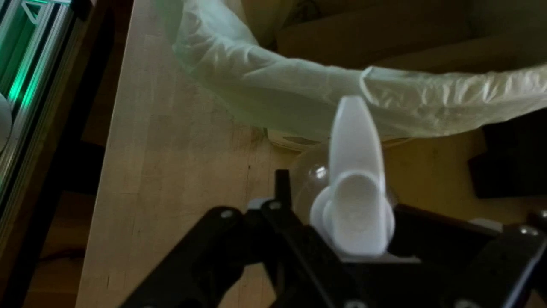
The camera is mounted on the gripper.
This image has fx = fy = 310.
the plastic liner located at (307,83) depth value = 0.15 m
